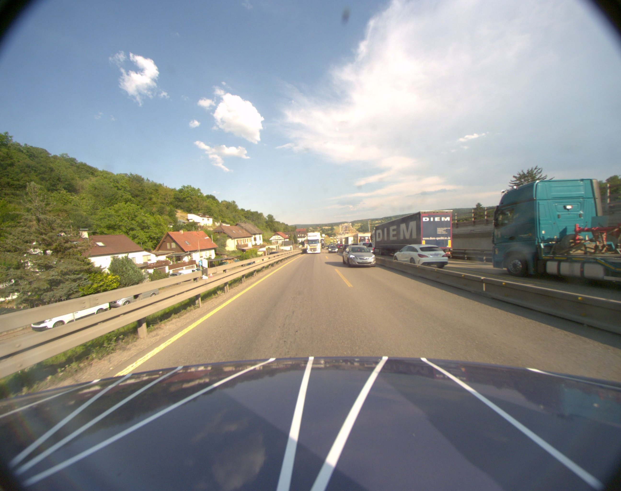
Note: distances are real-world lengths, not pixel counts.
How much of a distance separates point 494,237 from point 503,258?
42.2 inches

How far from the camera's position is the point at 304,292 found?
7.71 m

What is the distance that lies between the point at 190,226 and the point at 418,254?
69814mm

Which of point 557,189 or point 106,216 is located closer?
point 557,189

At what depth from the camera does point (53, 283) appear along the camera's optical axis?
2175 cm

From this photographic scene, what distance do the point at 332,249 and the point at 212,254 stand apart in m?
32.6

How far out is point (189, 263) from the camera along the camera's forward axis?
149 ft

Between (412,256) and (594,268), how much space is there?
22.0ft

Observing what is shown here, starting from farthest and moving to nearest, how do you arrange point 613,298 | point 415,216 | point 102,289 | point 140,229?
point 140,229
point 102,289
point 415,216
point 613,298

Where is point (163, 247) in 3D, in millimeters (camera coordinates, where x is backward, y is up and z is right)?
(-49155, 33, -33438)

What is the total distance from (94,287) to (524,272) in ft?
114

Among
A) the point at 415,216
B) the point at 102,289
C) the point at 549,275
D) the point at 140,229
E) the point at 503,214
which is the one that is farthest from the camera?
the point at 140,229

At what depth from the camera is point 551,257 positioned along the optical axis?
7.95m

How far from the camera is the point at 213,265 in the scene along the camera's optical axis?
50.5 metres

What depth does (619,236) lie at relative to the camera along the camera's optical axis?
21.3 ft

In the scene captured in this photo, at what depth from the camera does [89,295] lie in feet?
77.8

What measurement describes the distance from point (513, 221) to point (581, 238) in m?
2.03

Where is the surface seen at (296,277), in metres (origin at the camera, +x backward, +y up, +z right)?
(-11.42, -1.52, -0.79)

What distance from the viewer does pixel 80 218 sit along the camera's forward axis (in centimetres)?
4006

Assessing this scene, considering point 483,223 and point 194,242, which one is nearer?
point 483,223

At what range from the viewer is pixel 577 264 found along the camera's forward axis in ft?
22.7

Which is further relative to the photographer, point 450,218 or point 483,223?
point 483,223

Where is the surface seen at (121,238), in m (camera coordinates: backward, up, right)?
(-37.55, 1.57, -32.79)
